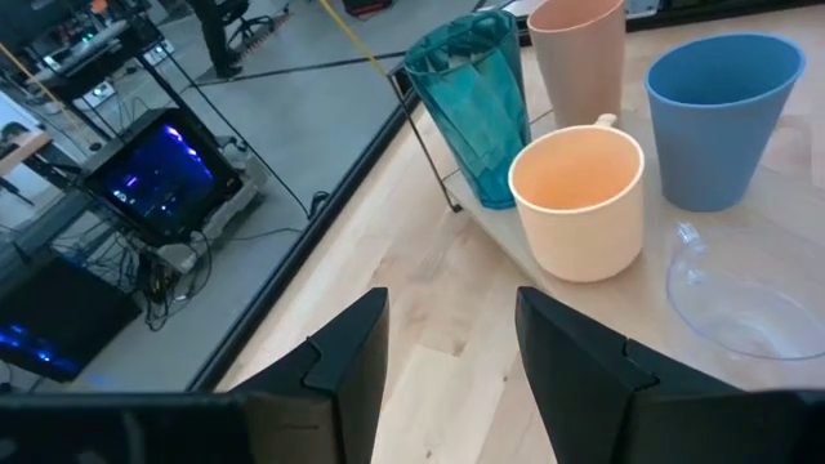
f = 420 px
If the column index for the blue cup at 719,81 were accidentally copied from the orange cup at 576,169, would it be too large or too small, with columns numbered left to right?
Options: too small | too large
too small
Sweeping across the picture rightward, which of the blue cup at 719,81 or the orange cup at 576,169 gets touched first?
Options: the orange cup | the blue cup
the orange cup
